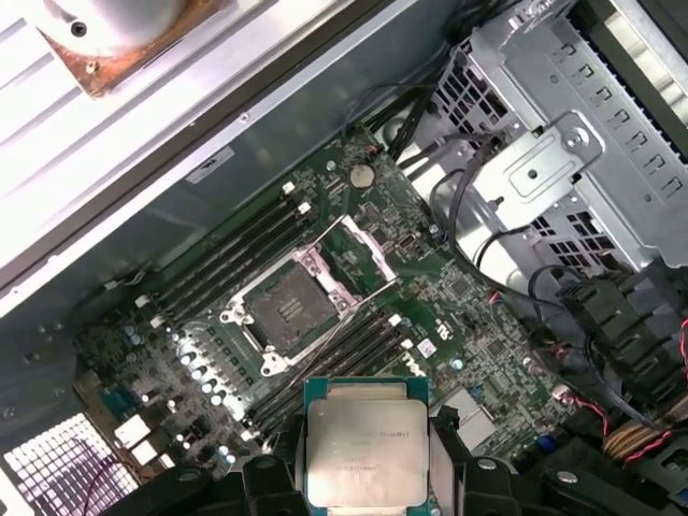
Tell me the distance between the socket at (x=289, y=311) and the spot at pixel (x=130, y=96). In centimetres, please. Roughly is fine. Use a full sentence.
=> The estimated distance from the spot at pixel (x=130, y=96) to the socket at (x=289, y=311) is 24 cm.
Which is the far one, the spot at pixel (x=130, y=96) or the spot at pixel (x=539, y=94)? Use a full sentence.
=> Of the spot at pixel (x=130, y=96) and the spot at pixel (x=539, y=94), the camera is farther from the spot at pixel (x=130, y=96).
For this image, determine the depth of the spot at pixel (x=618, y=367). In centimetres, please. Roughly is fine. Use a full sentence.
=> The distance between the camera and the spot at pixel (x=618, y=367) comes out to 30 cm.
Between the socket at (x=289, y=311) and the spot at pixel (x=448, y=22), which is further from where the shot was taken? Use a full sentence.
=> Depth comparison of the spot at pixel (x=448, y=22) and the socket at (x=289, y=311): the farther is the socket at (x=289, y=311).
How far does the camera sit from the spot at pixel (x=189, y=300) (centimetres)? Roughly is fine. Use a full sentence.
=> The camera sees the spot at pixel (x=189, y=300) at a depth of 35 cm.
